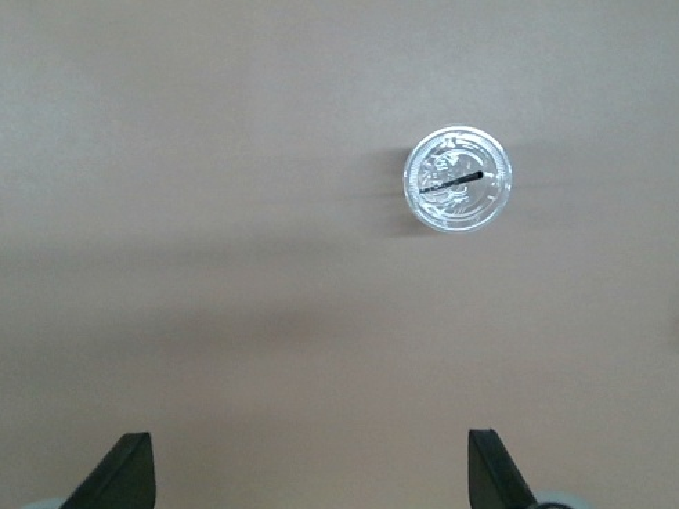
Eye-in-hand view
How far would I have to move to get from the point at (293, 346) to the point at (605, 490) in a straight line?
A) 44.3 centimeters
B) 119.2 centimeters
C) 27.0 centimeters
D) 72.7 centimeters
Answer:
A
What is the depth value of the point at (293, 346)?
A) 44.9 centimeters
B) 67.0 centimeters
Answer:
B
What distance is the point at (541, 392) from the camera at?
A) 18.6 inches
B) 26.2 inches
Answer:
B
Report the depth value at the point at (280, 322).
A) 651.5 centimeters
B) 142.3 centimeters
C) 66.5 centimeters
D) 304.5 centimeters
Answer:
C
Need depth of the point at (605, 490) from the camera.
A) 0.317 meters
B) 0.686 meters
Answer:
B
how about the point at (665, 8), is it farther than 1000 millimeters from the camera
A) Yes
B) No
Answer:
B
